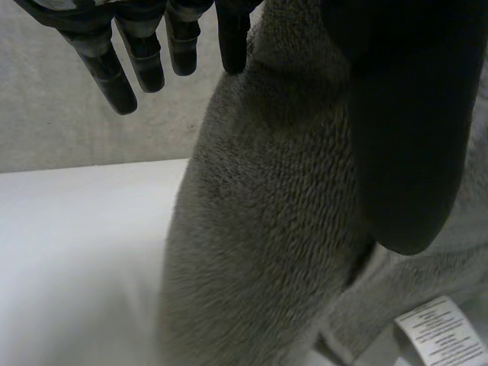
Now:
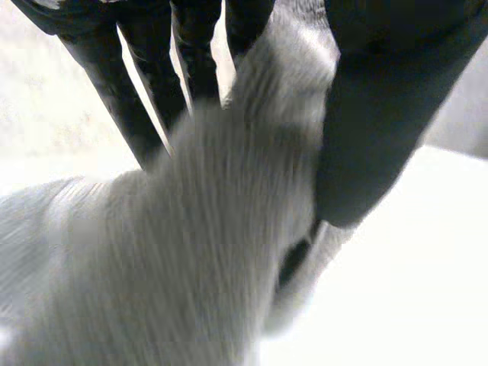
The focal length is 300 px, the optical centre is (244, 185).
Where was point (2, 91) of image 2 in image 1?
out of view
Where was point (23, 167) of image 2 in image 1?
out of view
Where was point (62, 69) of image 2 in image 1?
out of view
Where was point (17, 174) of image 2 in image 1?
out of view
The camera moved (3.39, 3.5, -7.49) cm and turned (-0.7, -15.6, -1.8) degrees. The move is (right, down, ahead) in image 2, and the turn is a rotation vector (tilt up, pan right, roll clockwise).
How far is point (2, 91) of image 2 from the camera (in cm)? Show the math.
In image 1: out of view, so can't triangulate
Depth ~ 60.4 cm
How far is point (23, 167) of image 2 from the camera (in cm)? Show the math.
In image 1: out of view, so can't triangulate
Depth ~ 60.5 cm
